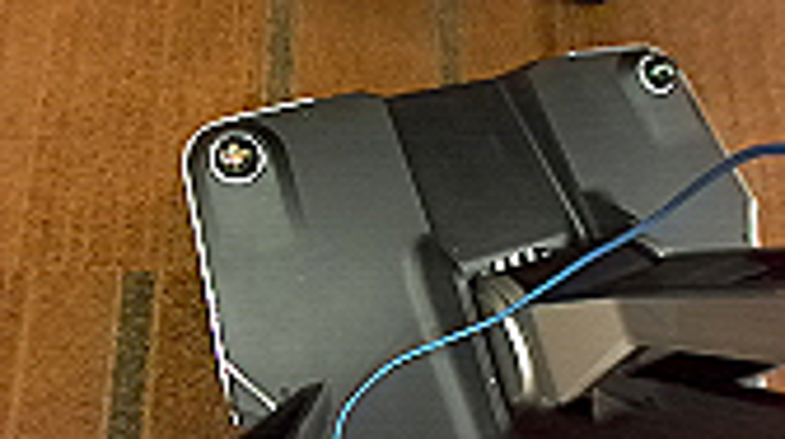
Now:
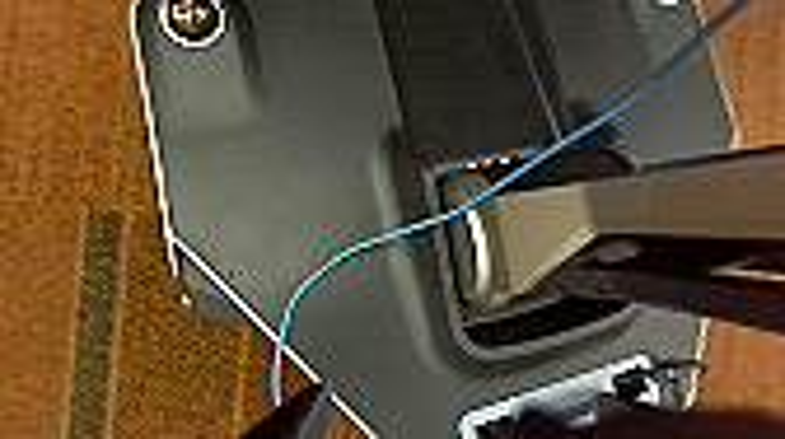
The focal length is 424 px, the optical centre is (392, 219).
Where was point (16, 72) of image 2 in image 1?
[64, 155]
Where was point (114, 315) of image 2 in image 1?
[146, 371]
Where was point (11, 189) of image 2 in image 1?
[55, 257]
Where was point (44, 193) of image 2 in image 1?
[85, 258]
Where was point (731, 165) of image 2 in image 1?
moved
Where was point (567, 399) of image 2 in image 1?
hidden
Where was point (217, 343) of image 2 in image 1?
hidden
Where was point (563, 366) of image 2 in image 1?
hidden
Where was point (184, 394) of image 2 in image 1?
out of view
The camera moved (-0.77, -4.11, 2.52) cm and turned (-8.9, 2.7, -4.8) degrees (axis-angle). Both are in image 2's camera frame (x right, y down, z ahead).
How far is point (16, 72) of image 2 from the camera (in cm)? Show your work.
Match in image 1: (64, 155)
Lens distortion: small
Corrected for the turn = (64, 155) rotated by (8.9, -2.7, 4.8) degrees = (26, 50)
Shift in y = 50 - 72 = -22 px
Pixels from centre = 50 - 219 = -169 px
Depth = (focal length * move down - pixels from centre * move ahead) / shift = (424 * (-4.11) - (-169) * 2.52) / (-22) = (-1742.64 - (-425.88)) / (-22) = -1316.76 / (-22) = 59.9 cm
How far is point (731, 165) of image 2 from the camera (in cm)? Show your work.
Match in image 1: it moved, so can't triangulate
Depth by eye ~ 18.0 cm
